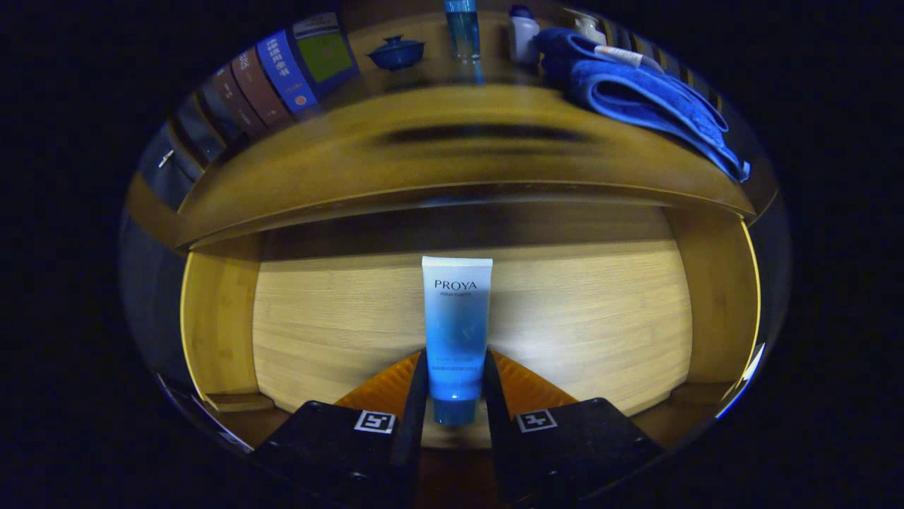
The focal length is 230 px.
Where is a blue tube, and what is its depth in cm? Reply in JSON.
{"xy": [456, 276], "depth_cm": 11.8}
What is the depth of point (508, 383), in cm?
9.5
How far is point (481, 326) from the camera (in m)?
0.119
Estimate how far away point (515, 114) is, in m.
0.085
